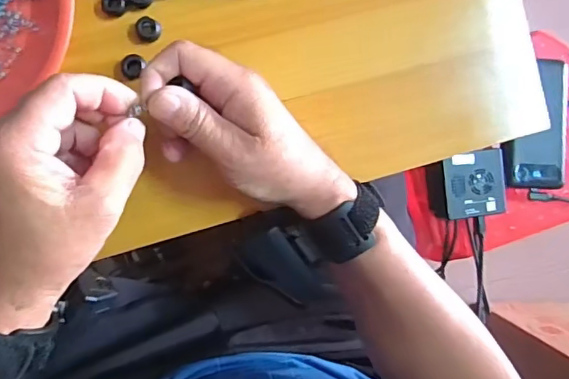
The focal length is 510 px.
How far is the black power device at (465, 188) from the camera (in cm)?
61.5
